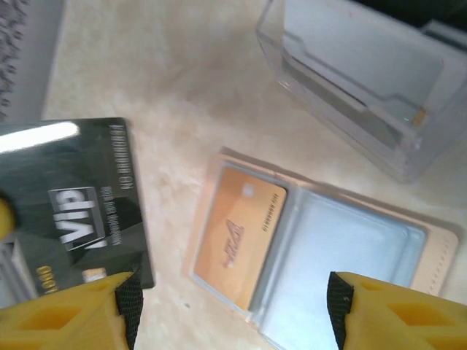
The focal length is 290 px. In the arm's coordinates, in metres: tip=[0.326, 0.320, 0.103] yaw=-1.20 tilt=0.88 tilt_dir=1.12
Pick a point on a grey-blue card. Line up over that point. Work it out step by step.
Grey-blue card: pixel (350, 251)
Going straight down, the gripper lands at: (331, 259)
Offset right in the picture ~ 0.010 m
Offset up in the picture ~ 0.005 m
Picture right, in the arm's axes = (cos(yaw), sin(yaw)) = (cos(-1.20), sin(-1.20)) = (0.362, -0.932)
Picture up, in the arm's axes = (-sin(yaw), cos(yaw)) = (0.932, 0.362)
Move = offset right * picture right + offset up * picture up = 0.010 * (0.362, -0.932) + 0.005 * (0.932, 0.362) = (0.008, -0.008) m
Goal = tip + move = (0.326, 0.320) + (0.008, -0.008) = (0.334, 0.312) m
Distance to move = sqrt(0.008**2 + (-0.008)**2) = 0.011 m
Lined up already (within 0.02 m)? 0.011 < 0.02, so yes
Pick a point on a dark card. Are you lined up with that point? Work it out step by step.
Dark card: pixel (73, 204)
Going straight down, the gripper lands at: (331, 259)
Offset right in the picture ~ -0.064 m
Offset up in the picture ~ 0.028 m
Picture right, in the arm's axes = (cos(yaw), sin(yaw)) = (cos(-1.20), sin(-1.20)) = (0.362, -0.932)
Picture up, in the arm's axes = (-sin(yaw), cos(yaw)) = (0.932, 0.362)
Move = offset right * picture right + offset up * picture up = -0.064 * (0.362, -0.932) + 0.028 * (0.932, 0.362) = (0.003, 0.070) m
Goal = tip + move = (0.326, 0.320) + (0.003, 0.070) = (0.329, 0.390) m
Distance to move = sqrt(0.003**2 + 0.070**2) = 0.070 m
Lined up (within 0.02 m)? 0.070 >= 0.02, so no
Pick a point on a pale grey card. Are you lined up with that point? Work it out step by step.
Pale grey card: pixel (365, 55)
Going straight down, the gripper lands at: (331, 259)
Offset right in the picture ~ 0.033 m
Offset up in the picture ~ 0.092 m
Picture right, in the arm's axes = (cos(yaw), sin(yaw)) = (cos(-1.20), sin(-1.20)) = (0.362, -0.932)
Picture up, in the arm's axes = (-sin(yaw), cos(yaw)) = (0.932, 0.362)
Move = offset right * picture right + offset up * picture up = 0.033 * (0.362, -0.932) + 0.092 * (0.932, 0.362) = (0.098, 0.003) m
Goal = tip + move = (0.326, 0.320) + (0.098, 0.003) = (0.424, 0.323) m
Distance to move = sqrt(0.098**2 + 0.003**2) = 0.098 m
Lined up (within 0.02 m)? 0.098 >= 0.02, so no
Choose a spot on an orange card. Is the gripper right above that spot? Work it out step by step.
Orange card: pixel (238, 234)
Going straight down, the gripper lands at: (331, 259)
Offset right in the picture ~ -0.065 m
Offset up in the picture ~ 0.012 m
Picture right, in the arm's axes = (cos(yaw), sin(yaw)) = (cos(-1.20), sin(-1.20)) = (0.362, -0.932)
Picture up, in the arm's axes = (-sin(yaw), cos(yaw)) = (0.932, 0.362)
Move = offset right * picture right + offset up * picture up = -0.065 * (0.362, -0.932) + 0.012 * (0.932, 0.362) = (-0.012, 0.065) m
Goal = tip + move = (0.326, 0.320) + (-0.012, 0.065) = (0.314, 0.385) m
Distance to move = sqrt((-0.012)**2 + 0.065**2) = 0.066 m
Lined up (within 0.02 m)? 0.066 >= 0.02, so no
